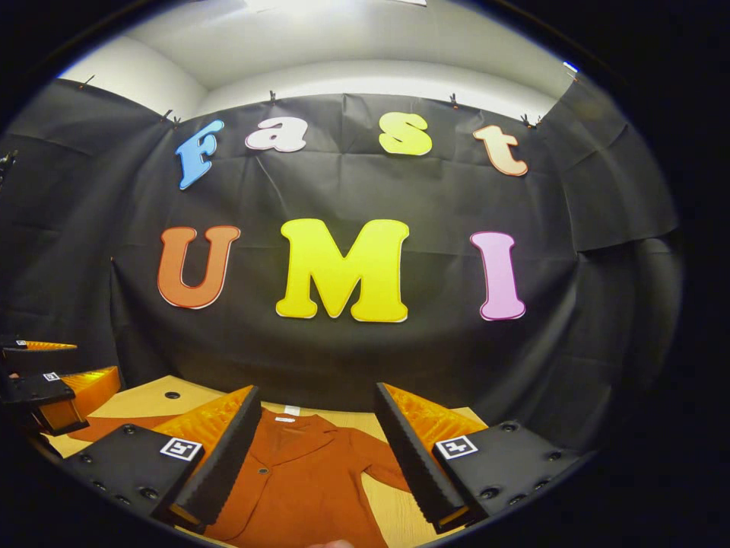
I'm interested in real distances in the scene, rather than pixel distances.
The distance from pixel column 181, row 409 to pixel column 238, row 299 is 439 millimetres.
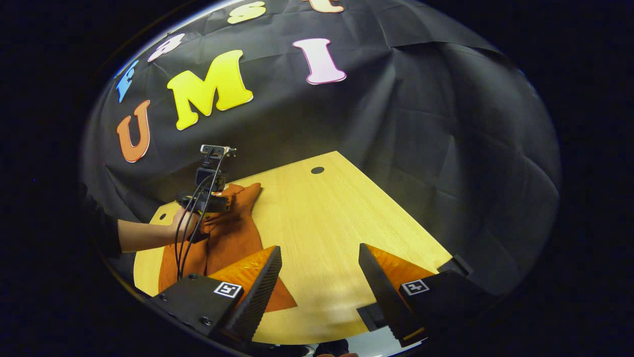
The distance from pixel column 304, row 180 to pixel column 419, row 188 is 581 millimetres.
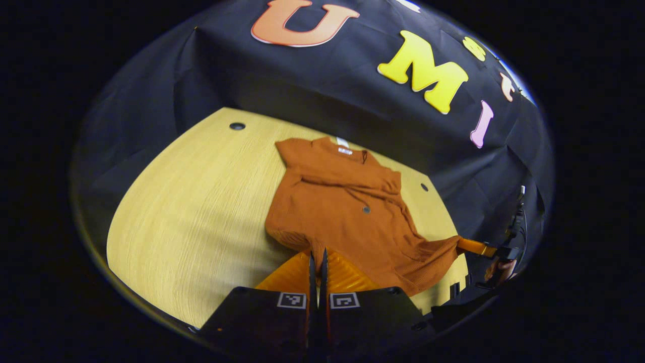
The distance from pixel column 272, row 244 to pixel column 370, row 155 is 487 millimetres.
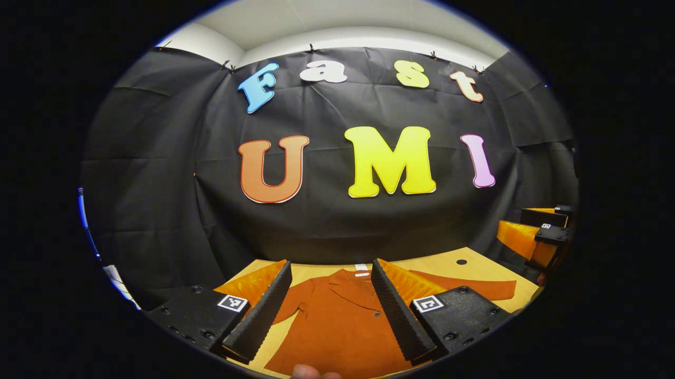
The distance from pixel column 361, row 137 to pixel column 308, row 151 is 217 millimetres.
